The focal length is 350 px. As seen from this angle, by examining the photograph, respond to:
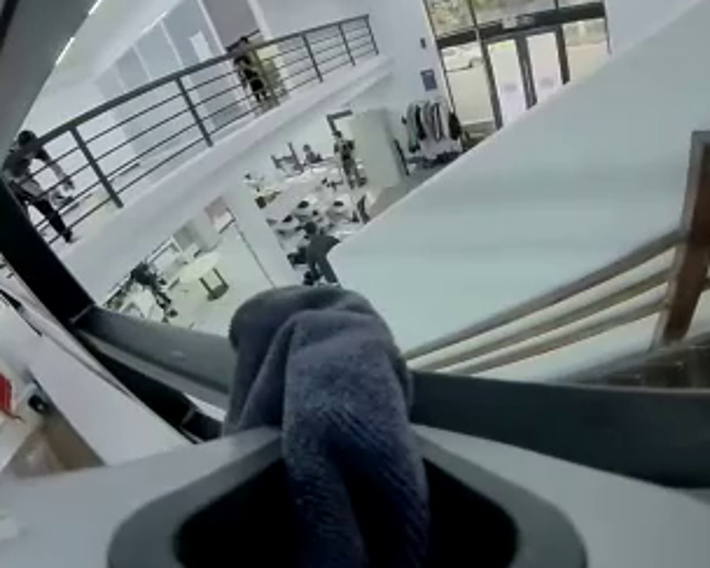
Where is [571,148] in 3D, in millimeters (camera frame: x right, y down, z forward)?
(905, -554, 1266)

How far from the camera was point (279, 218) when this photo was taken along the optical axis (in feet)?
14.930

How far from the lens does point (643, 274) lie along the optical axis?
144.4cm

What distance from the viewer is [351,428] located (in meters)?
0.083

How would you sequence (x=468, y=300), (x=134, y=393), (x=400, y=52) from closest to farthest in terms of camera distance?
(x=134, y=393), (x=468, y=300), (x=400, y=52)

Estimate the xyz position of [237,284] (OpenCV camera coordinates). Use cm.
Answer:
(-248.5, 1.8, 722.0)

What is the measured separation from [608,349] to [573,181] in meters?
1.151

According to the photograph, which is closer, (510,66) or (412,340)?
(412,340)

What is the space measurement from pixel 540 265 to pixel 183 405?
1780 millimetres

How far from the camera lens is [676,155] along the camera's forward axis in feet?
3.479

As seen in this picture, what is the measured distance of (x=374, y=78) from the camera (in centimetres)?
608.9

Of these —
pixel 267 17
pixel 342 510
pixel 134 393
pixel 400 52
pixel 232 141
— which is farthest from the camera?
pixel 400 52

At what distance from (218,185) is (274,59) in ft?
8.618

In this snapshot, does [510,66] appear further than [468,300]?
Yes

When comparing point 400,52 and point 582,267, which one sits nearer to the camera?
point 582,267

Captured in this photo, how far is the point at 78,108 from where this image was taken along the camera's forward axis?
18.738 ft

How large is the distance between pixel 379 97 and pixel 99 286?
6.861 m

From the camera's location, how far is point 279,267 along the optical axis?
4.492 metres

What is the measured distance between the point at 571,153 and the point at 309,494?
5.326 feet

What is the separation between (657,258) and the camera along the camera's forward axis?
53.41 inches

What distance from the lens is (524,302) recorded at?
189.2 cm

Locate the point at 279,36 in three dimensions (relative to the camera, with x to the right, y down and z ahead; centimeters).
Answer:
(-115.1, -367.9, 447.0)

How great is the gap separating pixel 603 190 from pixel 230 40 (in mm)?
8364
